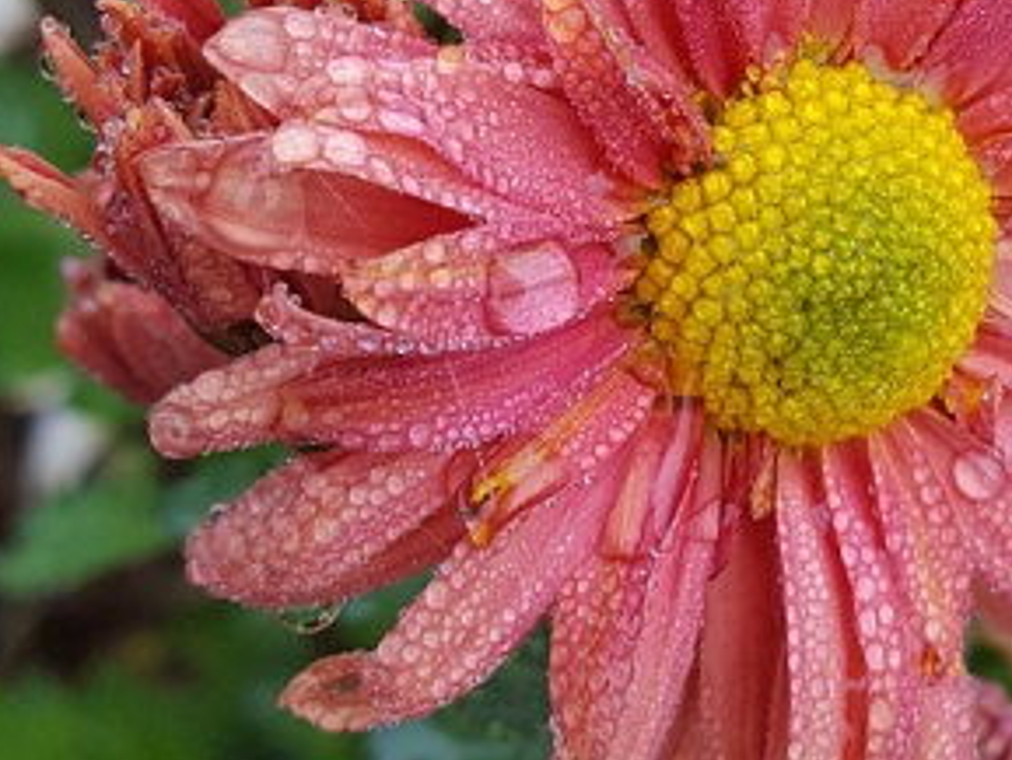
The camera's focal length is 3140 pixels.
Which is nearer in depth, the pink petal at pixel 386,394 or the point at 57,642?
pink petal at pixel 386,394
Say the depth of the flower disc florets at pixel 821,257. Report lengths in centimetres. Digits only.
15.5
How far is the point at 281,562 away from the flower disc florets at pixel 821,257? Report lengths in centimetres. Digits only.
3.0
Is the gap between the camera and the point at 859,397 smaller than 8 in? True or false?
True.
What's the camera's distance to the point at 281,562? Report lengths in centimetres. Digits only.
14.9
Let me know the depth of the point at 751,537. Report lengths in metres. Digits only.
0.159
